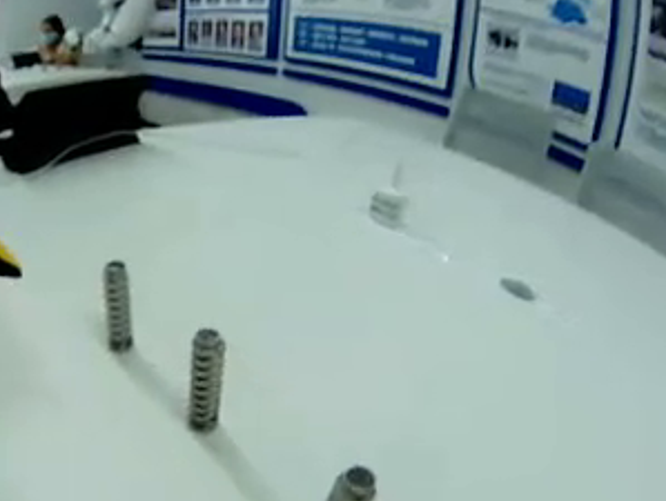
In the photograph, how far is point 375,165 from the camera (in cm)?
78.8

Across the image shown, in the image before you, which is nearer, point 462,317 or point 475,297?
point 462,317

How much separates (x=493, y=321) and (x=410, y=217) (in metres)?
0.22

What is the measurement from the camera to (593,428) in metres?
0.28

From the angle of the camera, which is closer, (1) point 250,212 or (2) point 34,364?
(2) point 34,364

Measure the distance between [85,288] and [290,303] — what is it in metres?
0.16

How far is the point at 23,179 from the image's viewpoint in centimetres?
52.3

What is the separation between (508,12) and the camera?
190.4 centimetres

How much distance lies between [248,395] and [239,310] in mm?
87

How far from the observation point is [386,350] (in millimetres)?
316

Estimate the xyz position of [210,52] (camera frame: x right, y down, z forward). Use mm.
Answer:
(-873, -1596, 3397)

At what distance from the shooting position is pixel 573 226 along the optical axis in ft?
2.47

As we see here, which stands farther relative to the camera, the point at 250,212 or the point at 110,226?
the point at 250,212

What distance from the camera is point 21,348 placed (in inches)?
9.45

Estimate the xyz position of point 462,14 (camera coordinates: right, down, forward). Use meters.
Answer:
(0.701, -1.163, 2.064)

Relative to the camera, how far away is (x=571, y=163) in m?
1.93

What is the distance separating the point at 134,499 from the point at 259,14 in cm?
328.7

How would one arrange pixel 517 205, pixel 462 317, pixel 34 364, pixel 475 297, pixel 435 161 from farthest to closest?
pixel 435 161
pixel 517 205
pixel 475 297
pixel 462 317
pixel 34 364

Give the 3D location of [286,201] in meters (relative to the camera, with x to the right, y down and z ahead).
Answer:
(-0.054, -0.058, 0.549)

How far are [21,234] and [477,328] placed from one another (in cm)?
42.3

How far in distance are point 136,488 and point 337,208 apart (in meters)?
0.42

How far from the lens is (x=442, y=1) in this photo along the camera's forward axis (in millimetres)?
2105

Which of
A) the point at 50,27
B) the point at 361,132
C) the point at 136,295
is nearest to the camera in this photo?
the point at 136,295
